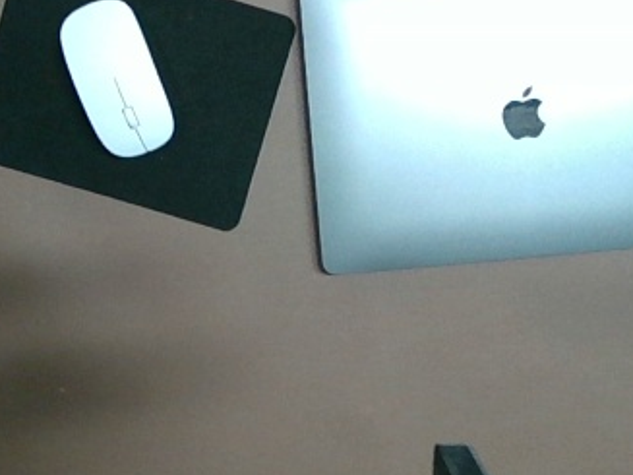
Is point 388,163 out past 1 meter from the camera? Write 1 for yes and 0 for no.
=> 0
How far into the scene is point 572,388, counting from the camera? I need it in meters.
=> Roughly 0.587 meters from the viewpoint.
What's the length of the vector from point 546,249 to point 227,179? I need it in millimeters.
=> ~238 millimeters
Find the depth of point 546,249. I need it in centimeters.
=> Maybe 56.1 centimeters.
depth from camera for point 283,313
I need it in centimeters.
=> Roughly 56.3 centimeters.
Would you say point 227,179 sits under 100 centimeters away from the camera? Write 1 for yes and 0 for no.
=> 1
